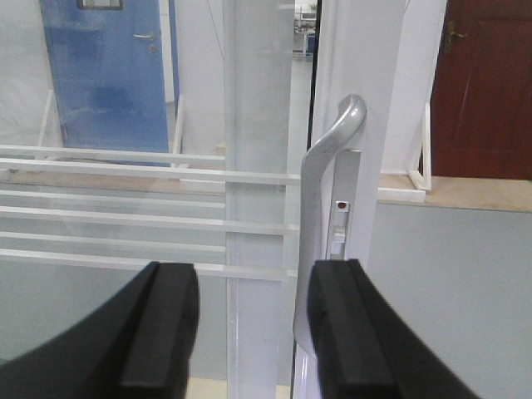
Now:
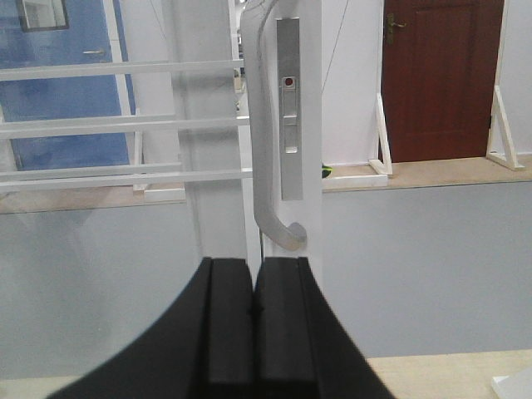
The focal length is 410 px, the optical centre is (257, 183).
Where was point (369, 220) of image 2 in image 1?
[400, 238]
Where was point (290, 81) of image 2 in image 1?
[343, 205]
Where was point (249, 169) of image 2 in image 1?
[293, 273]
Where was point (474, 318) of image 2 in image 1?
[494, 365]
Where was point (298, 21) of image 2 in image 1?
[359, 154]
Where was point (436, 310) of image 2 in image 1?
[457, 350]
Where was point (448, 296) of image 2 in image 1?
[471, 336]
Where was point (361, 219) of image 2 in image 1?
[391, 236]
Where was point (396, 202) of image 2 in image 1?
[431, 221]
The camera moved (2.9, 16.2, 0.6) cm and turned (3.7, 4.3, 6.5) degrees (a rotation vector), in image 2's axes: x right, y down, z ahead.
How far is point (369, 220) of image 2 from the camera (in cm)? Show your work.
In image 1: (400, 238)
Lens distortion: small
Without the rotation = (400, 238) rotated by (-3.7, -4.3, -6.5) degrees = (374, 249)
Parallax in y = 249 − 220 = 29 px
Pixels from centre = 249 − 183 = 66 px
Depth = (focal length × move down − pixels from centre × move ahead) / parallax = (410 × 16.2 − 66 × 0.6) / 29 = (6642 − 39.6) / 29 = 6602.4 / 29 = 227.7 cm
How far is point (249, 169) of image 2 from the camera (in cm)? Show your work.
In image 1: (293, 273)
Lens distortion: small
Without the rotation = (293, 273) rotated by (-3.7, -4.3, -6.5) degrees = (274, 298)
Parallax in y = 298 − 169 = 129 px
Pixels from centre = 298 − 183 = 115 px
Depth = (focal length × move down − pixels from centre × move ahead) / parallax = (410 × 16.2 − 115 × 0.6) / 129 = (6642 − 69) / 129 = 6573 / 129 = 51.0 cm
